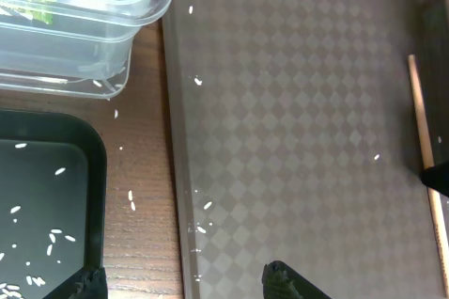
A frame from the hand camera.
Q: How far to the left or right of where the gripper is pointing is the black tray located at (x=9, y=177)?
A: 109 mm to the left
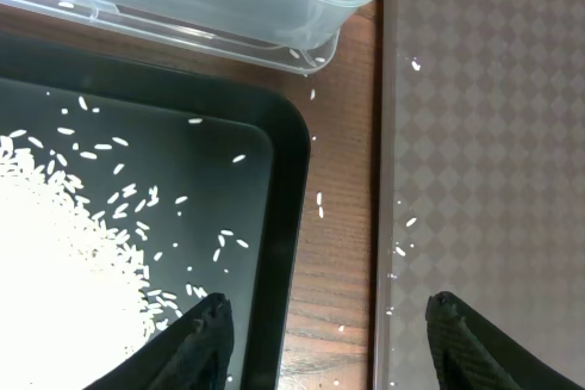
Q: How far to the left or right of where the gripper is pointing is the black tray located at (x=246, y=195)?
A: 42 mm to the left
